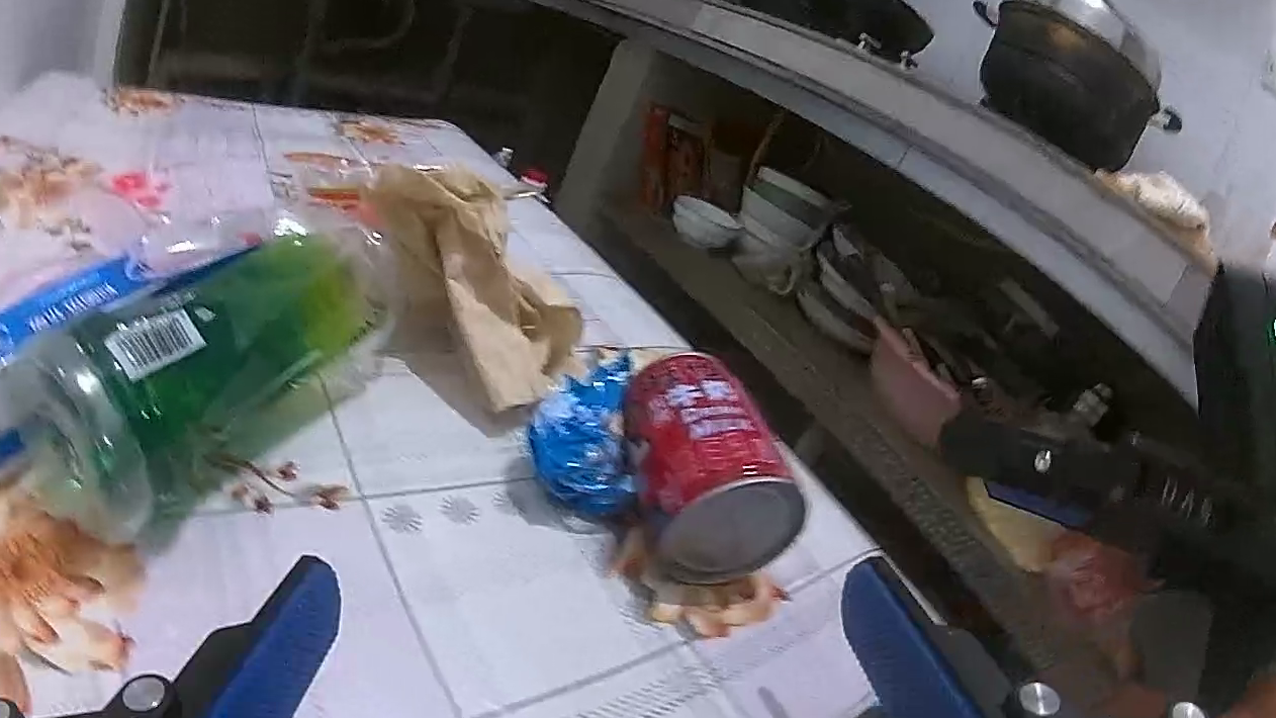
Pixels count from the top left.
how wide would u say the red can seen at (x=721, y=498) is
About 6.1 cm.

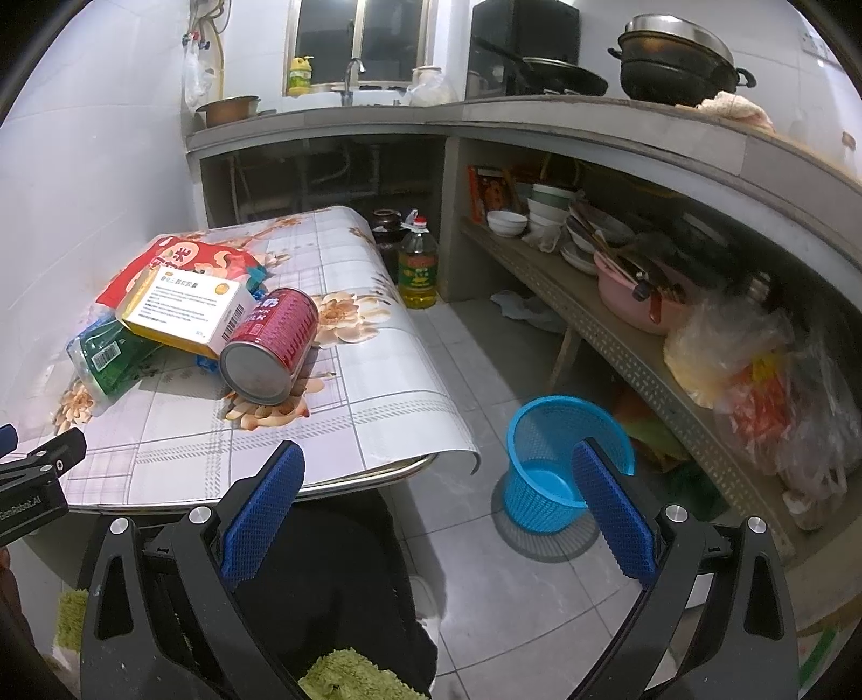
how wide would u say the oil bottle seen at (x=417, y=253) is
About 14.4 cm.

